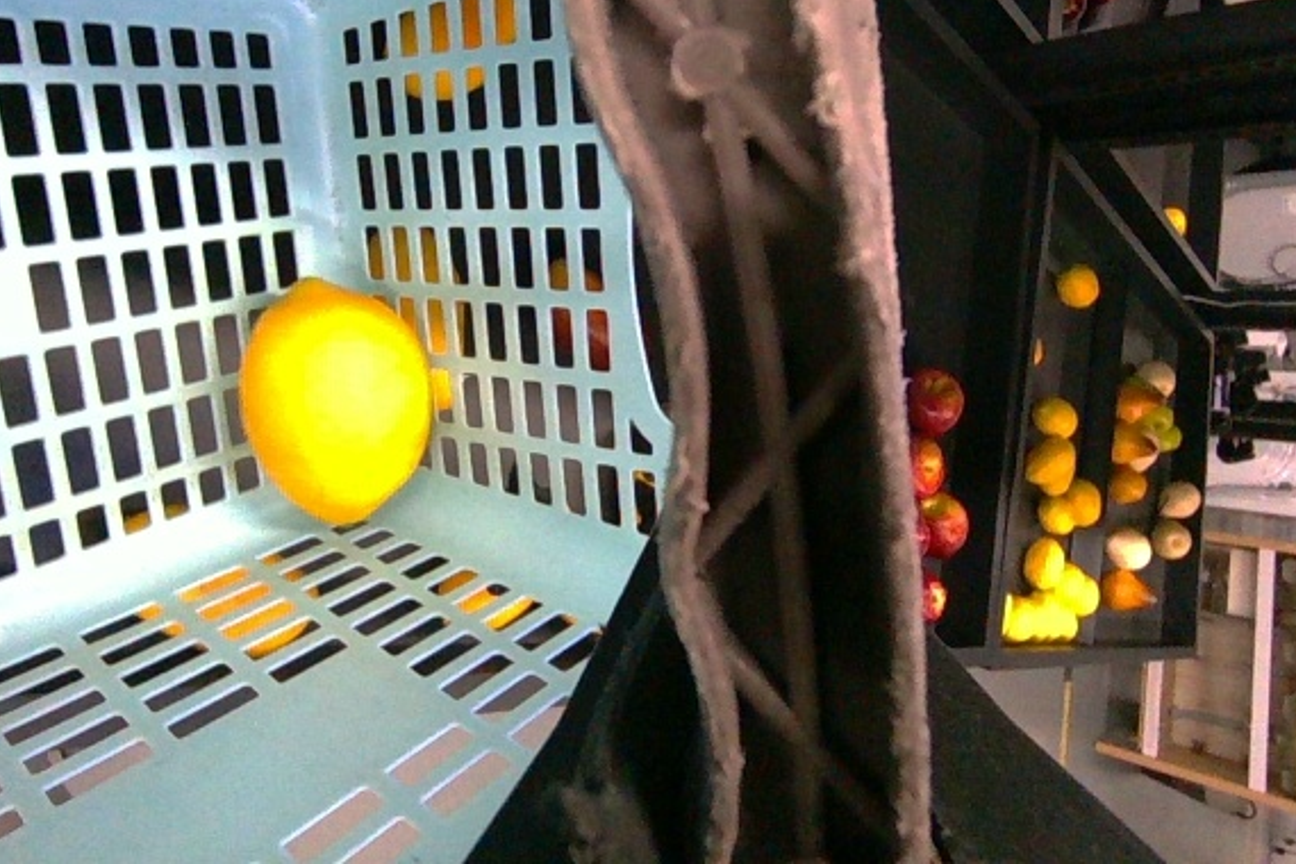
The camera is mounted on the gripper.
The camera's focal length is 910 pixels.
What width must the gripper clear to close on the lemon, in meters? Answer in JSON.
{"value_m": 0.077}
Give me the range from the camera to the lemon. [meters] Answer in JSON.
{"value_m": 0.301}
